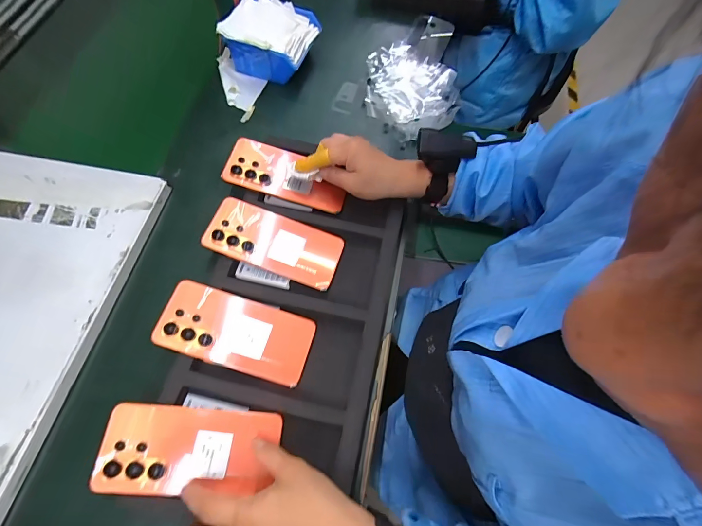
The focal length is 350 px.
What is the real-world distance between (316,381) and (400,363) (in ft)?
0.554

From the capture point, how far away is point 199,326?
39.9cm

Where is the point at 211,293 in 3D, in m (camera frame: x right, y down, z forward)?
(-0.163, 0.036, 0.413)

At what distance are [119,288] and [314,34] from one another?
1.646 ft

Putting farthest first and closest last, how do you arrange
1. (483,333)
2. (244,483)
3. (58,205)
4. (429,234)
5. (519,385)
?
(429,234) → (58,205) → (244,483) → (483,333) → (519,385)

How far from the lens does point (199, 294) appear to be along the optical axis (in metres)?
0.410

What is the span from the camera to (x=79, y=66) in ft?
3.273

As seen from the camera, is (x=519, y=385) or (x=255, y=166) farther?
(x=255, y=166)

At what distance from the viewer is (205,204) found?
0.541 meters

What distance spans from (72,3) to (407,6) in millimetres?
909

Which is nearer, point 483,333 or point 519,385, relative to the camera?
point 519,385

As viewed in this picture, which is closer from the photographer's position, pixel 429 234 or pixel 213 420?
pixel 213 420

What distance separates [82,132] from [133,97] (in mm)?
197

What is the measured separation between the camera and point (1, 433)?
0.364 m

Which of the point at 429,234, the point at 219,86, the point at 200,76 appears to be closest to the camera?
the point at 219,86

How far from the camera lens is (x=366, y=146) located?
43.3 cm

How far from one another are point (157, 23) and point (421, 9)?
73.6cm

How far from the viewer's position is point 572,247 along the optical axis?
0.884ft

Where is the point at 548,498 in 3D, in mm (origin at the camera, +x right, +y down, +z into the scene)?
(122, 145, 218)

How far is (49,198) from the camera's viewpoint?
1.587 ft

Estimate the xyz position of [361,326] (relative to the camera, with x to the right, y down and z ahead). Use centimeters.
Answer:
(1.3, 7.7, 42.6)

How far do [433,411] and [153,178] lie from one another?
47.5 centimetres

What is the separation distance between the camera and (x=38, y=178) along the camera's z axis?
1.626 ft
